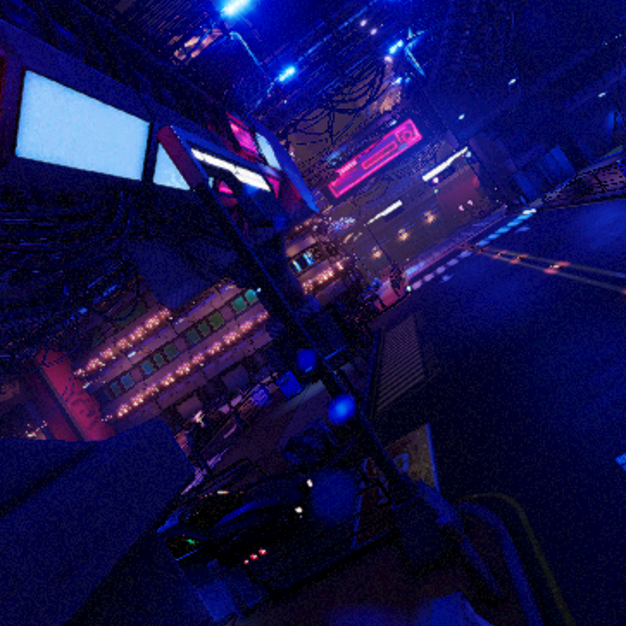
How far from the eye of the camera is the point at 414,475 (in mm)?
11379

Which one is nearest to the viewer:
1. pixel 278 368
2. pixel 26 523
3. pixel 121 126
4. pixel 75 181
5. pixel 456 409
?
pixel 26 523

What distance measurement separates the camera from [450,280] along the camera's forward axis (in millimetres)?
33617

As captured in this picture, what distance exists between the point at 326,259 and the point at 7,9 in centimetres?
3795

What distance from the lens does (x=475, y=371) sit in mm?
15028

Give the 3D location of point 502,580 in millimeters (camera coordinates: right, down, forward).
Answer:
(2194, 3093, 6742)

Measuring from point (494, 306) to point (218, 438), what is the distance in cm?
1830

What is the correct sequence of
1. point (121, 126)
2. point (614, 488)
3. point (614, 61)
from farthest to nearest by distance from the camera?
1. point (614, 61)
2. point (121, 126)
3. point (614, 488)

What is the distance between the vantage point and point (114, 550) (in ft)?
8.75

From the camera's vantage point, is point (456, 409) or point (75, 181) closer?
point (75, 181)

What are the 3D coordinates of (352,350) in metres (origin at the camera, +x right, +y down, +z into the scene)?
(1.98, 1.86, 28.77)

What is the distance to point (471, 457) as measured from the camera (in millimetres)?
10552

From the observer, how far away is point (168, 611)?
10.4 feet

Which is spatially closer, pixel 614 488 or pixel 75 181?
pixel 614 488

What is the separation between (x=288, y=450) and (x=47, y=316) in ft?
55.5

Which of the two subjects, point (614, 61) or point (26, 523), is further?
point (614, 61)

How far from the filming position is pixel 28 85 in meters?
8.38

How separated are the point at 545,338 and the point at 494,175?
179 feet

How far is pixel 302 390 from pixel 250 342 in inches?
710

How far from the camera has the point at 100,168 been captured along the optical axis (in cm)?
1097

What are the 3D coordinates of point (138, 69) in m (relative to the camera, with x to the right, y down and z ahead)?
(-5.24, -7.32, 15.91)

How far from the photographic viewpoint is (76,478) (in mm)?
2729

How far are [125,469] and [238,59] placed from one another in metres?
19.8
